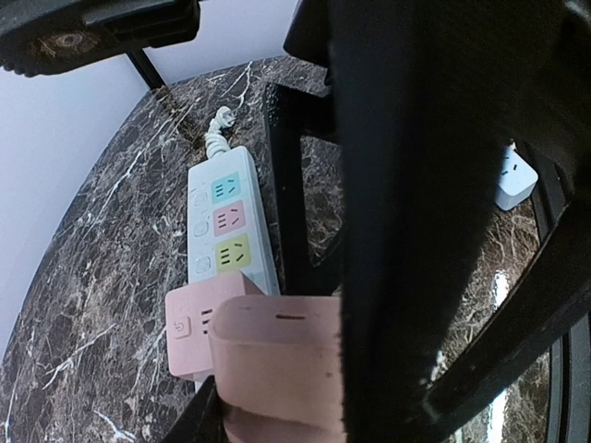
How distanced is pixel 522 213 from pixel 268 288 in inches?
9.38

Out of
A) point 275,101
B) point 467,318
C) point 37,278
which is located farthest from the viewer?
point 37,278

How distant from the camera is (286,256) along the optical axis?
0.112 meters

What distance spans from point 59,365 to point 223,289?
0.319m

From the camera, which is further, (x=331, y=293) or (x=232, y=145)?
(x=232, y=145)

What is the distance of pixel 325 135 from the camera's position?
11.0 cm

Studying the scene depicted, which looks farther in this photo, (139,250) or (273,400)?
(139,250)

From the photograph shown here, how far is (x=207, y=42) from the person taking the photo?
2.062 feet

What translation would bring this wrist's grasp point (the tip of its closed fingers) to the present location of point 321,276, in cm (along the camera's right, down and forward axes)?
(1.0, -3.4, 2.6)

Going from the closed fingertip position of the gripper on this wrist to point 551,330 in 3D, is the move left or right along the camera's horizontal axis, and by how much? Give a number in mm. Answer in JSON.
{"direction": "right", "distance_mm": 40}

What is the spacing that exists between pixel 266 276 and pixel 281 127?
171 millimetres

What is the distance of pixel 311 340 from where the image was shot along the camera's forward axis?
0.070 metres

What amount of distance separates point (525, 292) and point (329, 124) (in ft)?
0.281

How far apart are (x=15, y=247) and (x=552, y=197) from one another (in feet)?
2.518

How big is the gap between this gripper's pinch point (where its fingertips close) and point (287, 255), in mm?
47

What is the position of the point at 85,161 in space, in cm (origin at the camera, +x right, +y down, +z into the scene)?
(-42.4, -12.9, 56.3)

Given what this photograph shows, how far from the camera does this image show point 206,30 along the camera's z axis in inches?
23.66

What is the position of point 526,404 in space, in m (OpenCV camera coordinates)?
(0.172, 0.131, 0.156)

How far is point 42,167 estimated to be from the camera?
0.472m

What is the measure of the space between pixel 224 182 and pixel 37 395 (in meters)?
0.395

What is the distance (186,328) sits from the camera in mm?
180

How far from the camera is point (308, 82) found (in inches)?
17.78

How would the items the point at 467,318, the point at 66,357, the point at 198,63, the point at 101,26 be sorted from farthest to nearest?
the point at 198,63, the point at 66,357, the point at 467,318, the point at 101,26

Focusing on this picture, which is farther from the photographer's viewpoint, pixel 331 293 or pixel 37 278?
pixel 37 278

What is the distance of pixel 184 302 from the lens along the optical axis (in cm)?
19.3

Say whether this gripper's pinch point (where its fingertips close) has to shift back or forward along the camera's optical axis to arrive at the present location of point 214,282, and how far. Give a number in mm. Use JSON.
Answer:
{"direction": "forward", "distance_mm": 102}

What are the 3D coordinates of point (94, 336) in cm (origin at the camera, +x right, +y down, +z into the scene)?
(-23.3, 13.7, 31.7)
